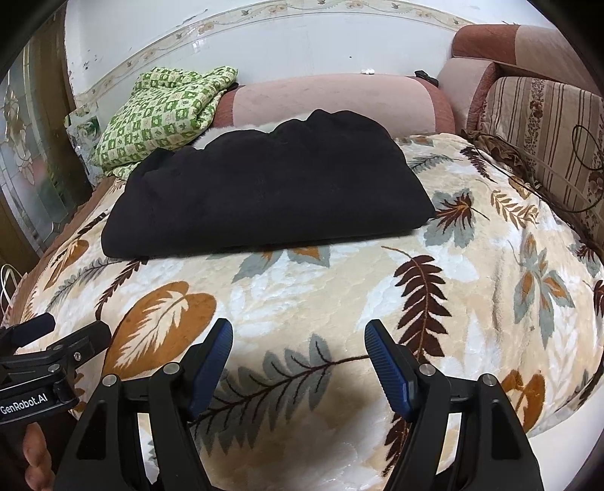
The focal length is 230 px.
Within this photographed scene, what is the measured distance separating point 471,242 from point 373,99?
1.781ft

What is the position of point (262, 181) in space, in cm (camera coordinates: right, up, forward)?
(-3.8, 8.5, 24.0)

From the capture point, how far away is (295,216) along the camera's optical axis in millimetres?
238

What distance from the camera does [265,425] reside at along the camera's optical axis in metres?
0.14

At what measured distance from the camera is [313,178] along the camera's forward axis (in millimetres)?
239

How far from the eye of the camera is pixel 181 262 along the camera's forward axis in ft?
0.93

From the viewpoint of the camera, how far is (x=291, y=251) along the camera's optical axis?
0.906 ft

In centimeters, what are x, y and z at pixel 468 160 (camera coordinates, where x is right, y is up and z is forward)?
(43.6, 25.4, 43.6)

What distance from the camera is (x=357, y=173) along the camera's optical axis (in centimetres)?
24.6

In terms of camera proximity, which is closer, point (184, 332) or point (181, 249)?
point (184, 332)

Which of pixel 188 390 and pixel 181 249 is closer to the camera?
pixel 188 390

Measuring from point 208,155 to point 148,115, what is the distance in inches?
19.88

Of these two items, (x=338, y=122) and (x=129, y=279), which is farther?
(x=338, y=122)

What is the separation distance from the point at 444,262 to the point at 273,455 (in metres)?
0.25

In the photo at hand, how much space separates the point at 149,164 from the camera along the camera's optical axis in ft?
1.11

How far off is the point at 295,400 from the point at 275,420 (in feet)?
0.07

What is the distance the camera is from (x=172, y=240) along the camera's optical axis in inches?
10.02
